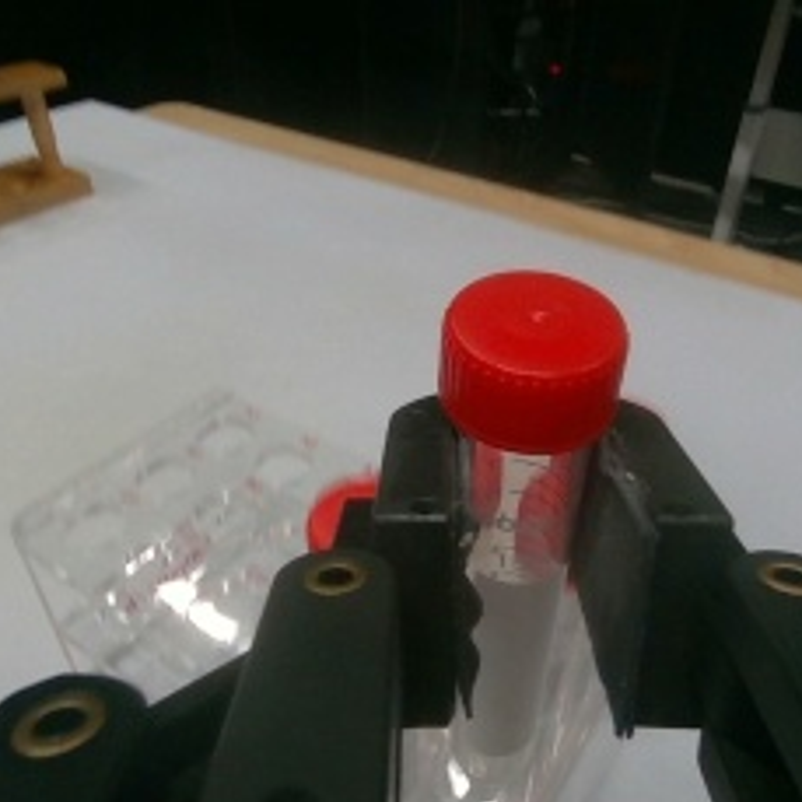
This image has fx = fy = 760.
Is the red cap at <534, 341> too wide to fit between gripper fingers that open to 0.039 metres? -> Nope
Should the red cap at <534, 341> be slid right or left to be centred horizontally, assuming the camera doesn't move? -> left
